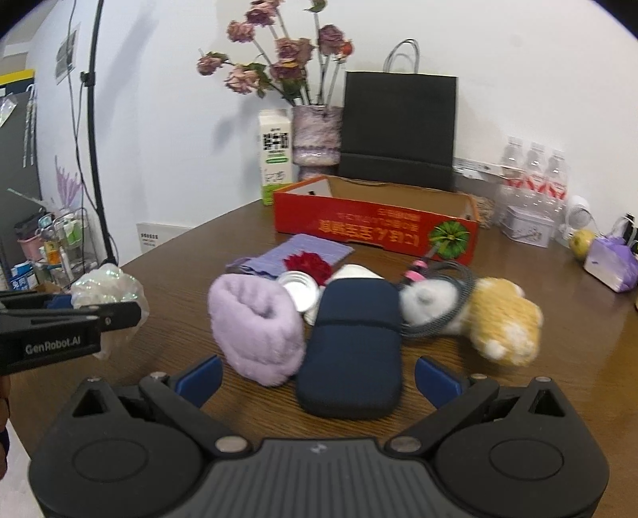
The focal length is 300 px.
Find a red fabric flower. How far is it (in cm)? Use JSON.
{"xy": [309, 263], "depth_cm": 31.2}
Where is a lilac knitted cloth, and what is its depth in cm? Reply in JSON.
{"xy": [255, 320], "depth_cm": 19.4}
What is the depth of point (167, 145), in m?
0.921
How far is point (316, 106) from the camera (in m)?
0.577
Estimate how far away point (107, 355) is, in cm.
17.9
